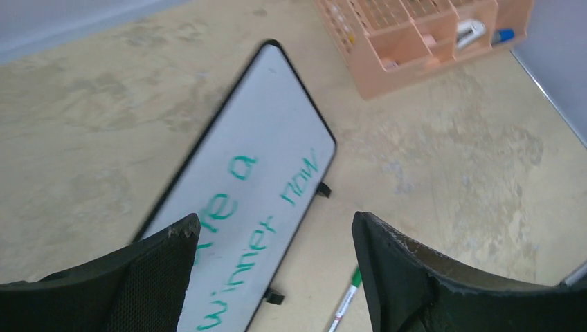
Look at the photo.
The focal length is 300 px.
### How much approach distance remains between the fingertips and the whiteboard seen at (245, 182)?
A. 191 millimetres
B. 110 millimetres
B.

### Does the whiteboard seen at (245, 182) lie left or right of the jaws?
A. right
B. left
B.

